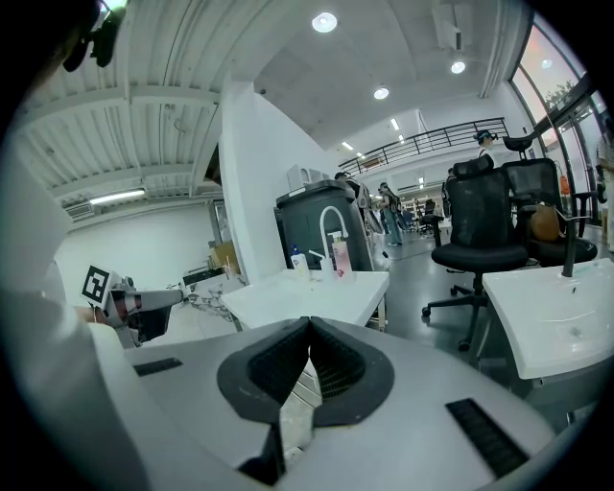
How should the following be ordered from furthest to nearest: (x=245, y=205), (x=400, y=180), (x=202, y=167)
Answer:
1. (x=400, y=180)
2. (x=202, y=167)
3. (x=245, y=205)

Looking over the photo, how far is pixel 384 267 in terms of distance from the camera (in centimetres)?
205.1

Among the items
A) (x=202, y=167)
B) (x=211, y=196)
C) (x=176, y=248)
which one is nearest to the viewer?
(x=202, y=167)

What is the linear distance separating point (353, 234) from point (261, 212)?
0.65 metres

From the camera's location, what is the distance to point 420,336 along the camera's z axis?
0.67 metres

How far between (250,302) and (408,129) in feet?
23.20

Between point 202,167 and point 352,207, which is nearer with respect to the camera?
point 352,207

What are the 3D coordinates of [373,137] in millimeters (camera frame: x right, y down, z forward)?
(2545, -4318, 4713)

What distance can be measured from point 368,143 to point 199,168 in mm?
5926

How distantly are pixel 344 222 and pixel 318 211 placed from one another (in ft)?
0.63

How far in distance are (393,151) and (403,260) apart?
15.801ft

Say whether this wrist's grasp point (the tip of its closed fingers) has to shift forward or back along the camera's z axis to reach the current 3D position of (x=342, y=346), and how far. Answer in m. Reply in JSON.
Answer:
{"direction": "back", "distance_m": 0.039}

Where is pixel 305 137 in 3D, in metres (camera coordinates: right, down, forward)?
(-0.096, -2.465, 2.850)

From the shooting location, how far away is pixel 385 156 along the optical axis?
472.7 centimetres

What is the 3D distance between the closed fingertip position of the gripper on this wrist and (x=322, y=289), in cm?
53.3

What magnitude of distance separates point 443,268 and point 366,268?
1299 mm

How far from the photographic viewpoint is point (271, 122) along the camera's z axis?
207.4cm

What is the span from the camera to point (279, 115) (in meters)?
2.27

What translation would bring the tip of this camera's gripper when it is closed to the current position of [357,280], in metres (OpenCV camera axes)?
(0.210, 0.096, 0.487)

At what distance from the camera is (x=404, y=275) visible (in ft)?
5.22

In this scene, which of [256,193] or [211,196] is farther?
[211,196]

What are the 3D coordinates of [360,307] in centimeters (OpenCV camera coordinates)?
(14.9, 18.3, 39.7)

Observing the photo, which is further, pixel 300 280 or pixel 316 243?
pixel 316 243

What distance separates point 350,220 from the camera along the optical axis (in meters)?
0.93

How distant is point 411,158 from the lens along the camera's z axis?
13.515 feet

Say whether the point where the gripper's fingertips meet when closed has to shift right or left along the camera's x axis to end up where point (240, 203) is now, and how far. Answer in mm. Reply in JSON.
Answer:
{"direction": "left", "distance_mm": 450}

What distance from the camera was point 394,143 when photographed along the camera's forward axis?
439.3 centimetres
